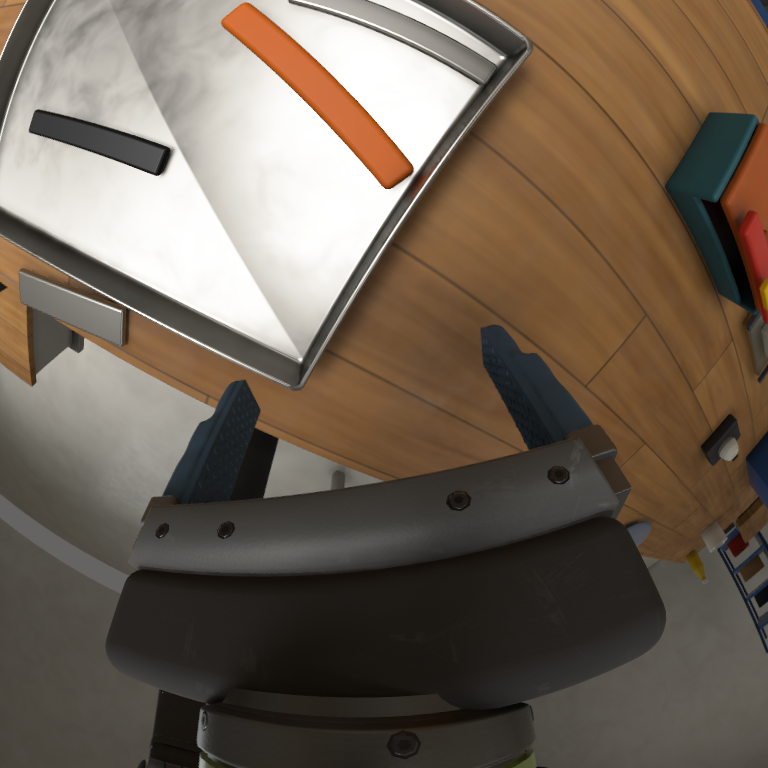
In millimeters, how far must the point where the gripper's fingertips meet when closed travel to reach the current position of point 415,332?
177

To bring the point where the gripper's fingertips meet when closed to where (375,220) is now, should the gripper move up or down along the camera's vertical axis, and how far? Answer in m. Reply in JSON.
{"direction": "up", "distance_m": 0.129}

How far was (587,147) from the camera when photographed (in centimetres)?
21.8

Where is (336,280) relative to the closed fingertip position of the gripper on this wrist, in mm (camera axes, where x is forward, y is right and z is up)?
(130, -32, 84)

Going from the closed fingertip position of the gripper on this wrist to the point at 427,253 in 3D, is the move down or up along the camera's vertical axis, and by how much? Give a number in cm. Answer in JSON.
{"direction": "up", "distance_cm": 10.8}

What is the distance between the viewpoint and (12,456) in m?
1.629

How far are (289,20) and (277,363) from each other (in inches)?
12.40

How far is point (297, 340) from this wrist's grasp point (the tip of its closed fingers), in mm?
179

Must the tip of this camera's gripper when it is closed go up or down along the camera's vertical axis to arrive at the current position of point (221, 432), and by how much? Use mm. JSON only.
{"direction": "down", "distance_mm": 25}

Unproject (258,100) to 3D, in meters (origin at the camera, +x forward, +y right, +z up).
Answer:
(0.191, -0.100, 0.227)

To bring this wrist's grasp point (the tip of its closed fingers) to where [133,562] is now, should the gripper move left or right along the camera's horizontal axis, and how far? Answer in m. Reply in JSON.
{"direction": "left", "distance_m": 0.051}

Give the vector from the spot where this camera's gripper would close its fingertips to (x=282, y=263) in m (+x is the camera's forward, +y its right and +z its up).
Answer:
(0.118, -0.078, 0.099)

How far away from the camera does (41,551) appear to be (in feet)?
8.840

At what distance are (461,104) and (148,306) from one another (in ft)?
1.056

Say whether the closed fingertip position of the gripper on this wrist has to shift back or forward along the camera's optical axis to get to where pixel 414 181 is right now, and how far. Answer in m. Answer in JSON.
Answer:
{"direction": "forward", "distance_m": 0.084}

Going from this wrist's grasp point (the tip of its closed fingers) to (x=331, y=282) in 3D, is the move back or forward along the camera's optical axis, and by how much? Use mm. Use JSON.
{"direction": "forward", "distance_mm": 131}

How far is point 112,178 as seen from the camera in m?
0.204

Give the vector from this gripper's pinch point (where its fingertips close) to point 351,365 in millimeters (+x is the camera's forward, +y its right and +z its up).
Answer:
(184, -23, 13)

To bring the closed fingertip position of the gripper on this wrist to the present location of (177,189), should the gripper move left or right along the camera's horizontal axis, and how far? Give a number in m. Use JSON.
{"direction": "left", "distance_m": 0.171}

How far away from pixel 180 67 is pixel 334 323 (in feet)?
0.916
